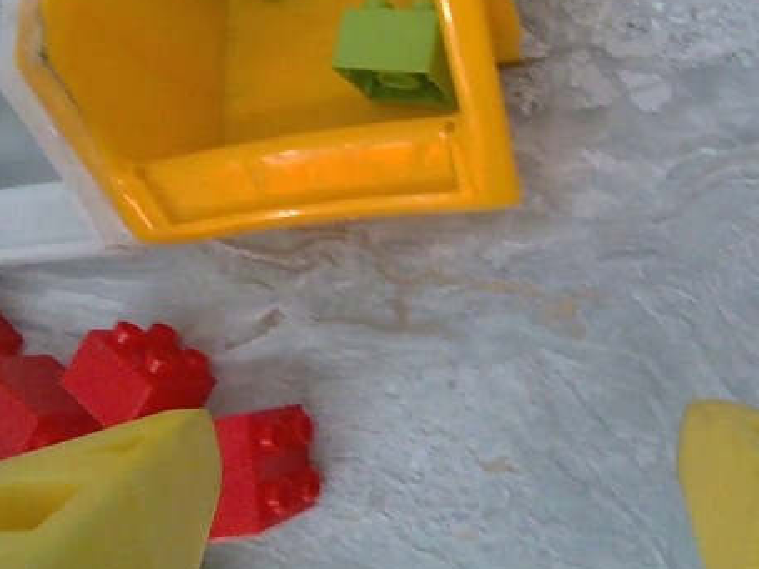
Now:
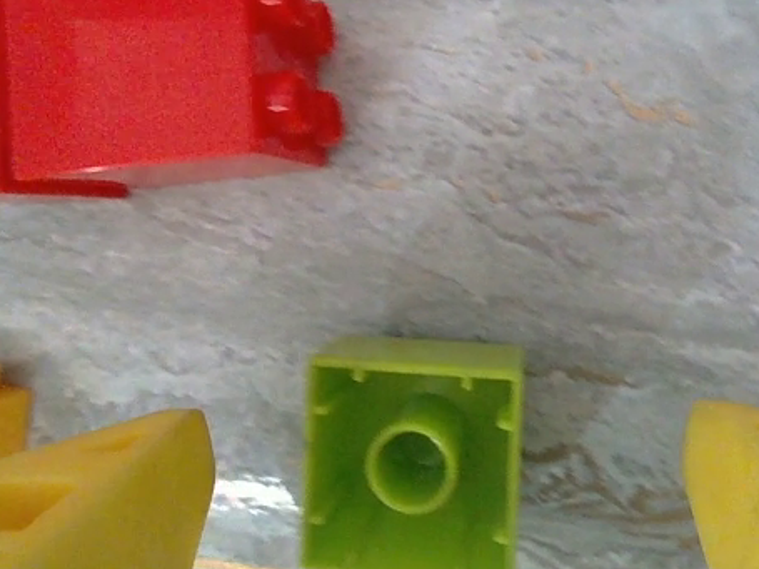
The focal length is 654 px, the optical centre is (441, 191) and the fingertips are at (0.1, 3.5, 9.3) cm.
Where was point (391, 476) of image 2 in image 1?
out of view
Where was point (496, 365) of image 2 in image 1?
out of view
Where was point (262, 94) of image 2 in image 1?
[263, 496]
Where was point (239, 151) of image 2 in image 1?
[252, 534]
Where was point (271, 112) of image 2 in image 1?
[269, 505]
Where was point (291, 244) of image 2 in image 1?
[298, 557]
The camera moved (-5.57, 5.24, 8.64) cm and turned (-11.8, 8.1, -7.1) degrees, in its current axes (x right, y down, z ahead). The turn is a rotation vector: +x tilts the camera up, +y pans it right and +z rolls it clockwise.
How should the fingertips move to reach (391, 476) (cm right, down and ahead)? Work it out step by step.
In image 1: out of view, so can't triangulate
Depth ≈ 10.3 cm
Right of the camera = (x - centre x) * depth / focal length = (391 - 441) * 10.3 / 654 = -0.8 cm
Down from the camera = (y - centre y) * depth / focal length = (476 - 191) * 10.3 / 654 = 4.5 cm
From the fingertips = (right, down, depth) - fingertips = (-0.8, 4.5, 10.3) - (0.1, 3.5, 9.3) = (-0.9, 1.0, 1.0) cm
If I closed now, would that point be between the fingertips? maybe
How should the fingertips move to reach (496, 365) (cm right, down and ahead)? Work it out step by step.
In image 1: out of view, so can't triangulate
Depth ≈ 10.0 cm
Right of the camera = (x - centre x) * depth / focal length = (496 - 441) * 10.0 / 654 = 0.8 cm
Down from the camera = (y - centre y) * depth / focal length = (365 - 191) * 10.0 / 654 = 2.7 cm
From the fingertips = (right, down, depth) - fingertips = (0.8, 2.7, 10.0) - (0.1, 3.5, 9.3) = (0.7, -0.8, 0.7) cm
If I closed now, would that point be between the fingertips? maybe
